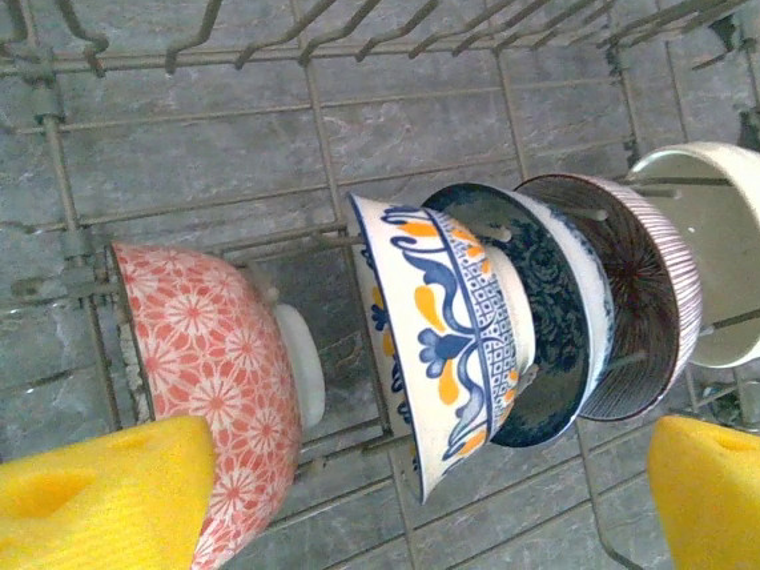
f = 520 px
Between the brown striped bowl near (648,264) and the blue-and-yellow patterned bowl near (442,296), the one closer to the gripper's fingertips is the blue-and-yellow patterned bowl.
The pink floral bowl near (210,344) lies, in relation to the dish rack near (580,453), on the left side of it in the image.
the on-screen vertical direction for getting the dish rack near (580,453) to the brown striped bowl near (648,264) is up
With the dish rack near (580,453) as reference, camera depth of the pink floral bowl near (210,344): closer.
